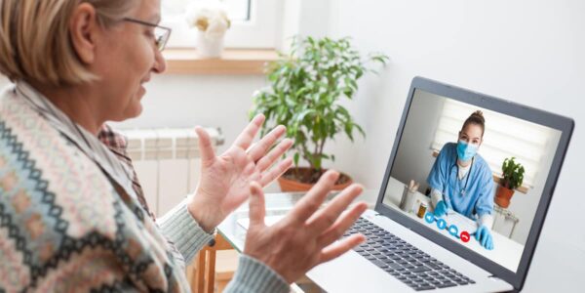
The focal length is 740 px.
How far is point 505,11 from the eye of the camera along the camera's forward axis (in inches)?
70.1

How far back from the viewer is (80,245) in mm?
810

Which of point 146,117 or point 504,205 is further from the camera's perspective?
point 146,117

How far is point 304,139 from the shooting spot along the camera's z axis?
2.29 m

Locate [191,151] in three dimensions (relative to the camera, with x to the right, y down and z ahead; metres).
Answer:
(-0.35, 0.02, 2.57)

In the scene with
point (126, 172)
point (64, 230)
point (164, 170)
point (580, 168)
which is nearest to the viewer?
point (64, 230)

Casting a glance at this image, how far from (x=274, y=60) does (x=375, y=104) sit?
485 millimetres

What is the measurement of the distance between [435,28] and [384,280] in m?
0.98

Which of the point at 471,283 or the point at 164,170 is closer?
the point at 471,283

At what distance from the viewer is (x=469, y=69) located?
1.90 metres

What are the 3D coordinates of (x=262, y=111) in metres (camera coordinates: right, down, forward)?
(-0.09, -0.11, 2.27)

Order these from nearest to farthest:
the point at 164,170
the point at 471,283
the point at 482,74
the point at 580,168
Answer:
1. the point at 471,283
2. the point at 580,168
3. the point at 482,74
4. the point at 164,170

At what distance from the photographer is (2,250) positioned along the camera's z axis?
0.82 m

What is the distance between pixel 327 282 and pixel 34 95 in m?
0.57

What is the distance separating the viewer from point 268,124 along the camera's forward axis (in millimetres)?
2641

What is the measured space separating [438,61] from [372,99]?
15.0 inches

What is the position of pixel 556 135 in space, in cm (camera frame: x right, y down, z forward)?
(43, -2, 121)

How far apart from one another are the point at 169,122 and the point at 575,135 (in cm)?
145

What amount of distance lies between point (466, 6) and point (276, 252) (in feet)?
3.76

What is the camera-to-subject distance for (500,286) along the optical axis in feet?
4.11

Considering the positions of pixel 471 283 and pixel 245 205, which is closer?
pixel 471 283

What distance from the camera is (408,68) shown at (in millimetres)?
2152

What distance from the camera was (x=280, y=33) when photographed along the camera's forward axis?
110 inches
